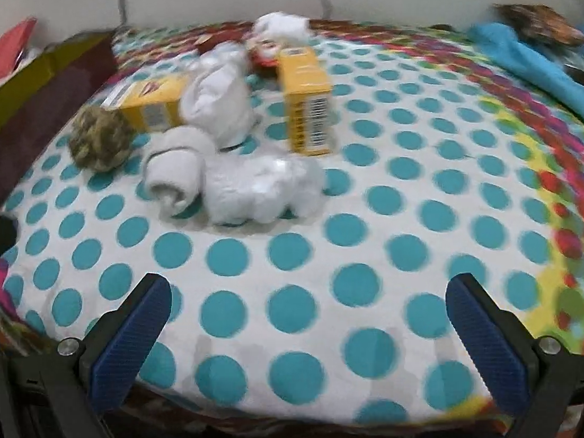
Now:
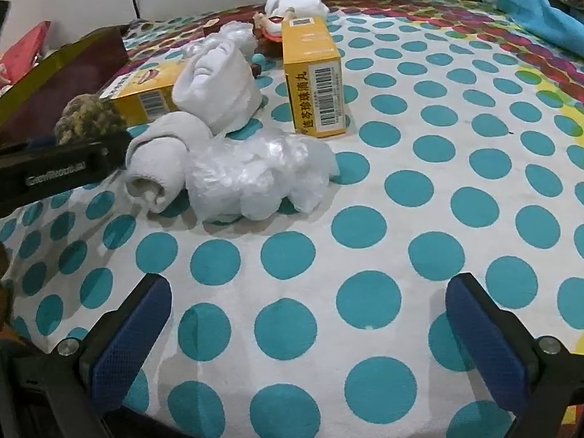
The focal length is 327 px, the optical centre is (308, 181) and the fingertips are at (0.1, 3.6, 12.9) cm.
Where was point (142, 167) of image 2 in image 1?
[163, 175]
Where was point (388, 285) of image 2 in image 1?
[370, 274]
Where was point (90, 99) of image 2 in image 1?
[102, 112]
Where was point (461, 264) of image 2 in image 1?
[426, 259]
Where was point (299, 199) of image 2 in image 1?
[297, 207]
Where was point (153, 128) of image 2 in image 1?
[168, 140]
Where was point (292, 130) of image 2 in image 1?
[288, 148]
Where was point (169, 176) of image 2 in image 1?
[189, 184]
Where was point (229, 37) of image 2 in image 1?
[226, 58]
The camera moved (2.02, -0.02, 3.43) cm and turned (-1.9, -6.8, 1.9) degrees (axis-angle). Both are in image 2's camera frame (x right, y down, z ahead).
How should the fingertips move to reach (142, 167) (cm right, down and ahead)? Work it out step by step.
Match in image 1: (163, 175)
Lens distortion: large, but it has little effect on this depth
With the camera's turn undone = (163, 175) rotated by (1.9, 6.8, -1.9) degrees = (207, 169)
Shift in x = 207 − 142 = 65 px
Pixels from centre = 207 − 308 = -101 px
Depth = (focal length × move right − pixels from centre × move ahead) ÷ shift = (327 × 2.02 − (-101) × 3.43) ÷ 65 = (660.54 − (-346.43)) ÷ 65 = 1006.97 ÷ 65 = 15.5 cm
Right of the camera ≈ -8.7 cm
Down from the camera ≈ -0.7 cm
From the fingertips = (right, down, depth) − fingertips = (-8.7, -0.7, 15.5) − (0.1, 3.6, 12.9) = (-8.8, -4.3, 2.6) cm
Between the fingers? no
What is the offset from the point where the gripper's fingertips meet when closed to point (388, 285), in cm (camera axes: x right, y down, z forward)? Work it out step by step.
Match in image 1: (370, 274)
Lens distortion: small
With the camera's turn undone = (370, 274) rotated by (1.9, 6.8, -1.9) degrees = (414, 262)
Shift in x = 414 − 388 = 26 px
Pixels from centre = 414 − 308 = 106 px
Depth = (focal length × move right − pixels from centre × move ahead) ÷ shift = (327 × 2.02 − 106 × 3.43) ÷ 26 = (660.54 − 363.58) ÷ 26 = 296.96 ÷ 26 = 11.4 cm
Right of the camera ≈ 3.0 cm
Down from the camera ≈ 3.8 cm
From the fingertips = (right, down, depth) − fingertips = (3.0, 3.8, 11.4) − (0.1, 3.6, 12.9) = (2.9, 0.2, -1.5) cm
Between the fingers? maybe
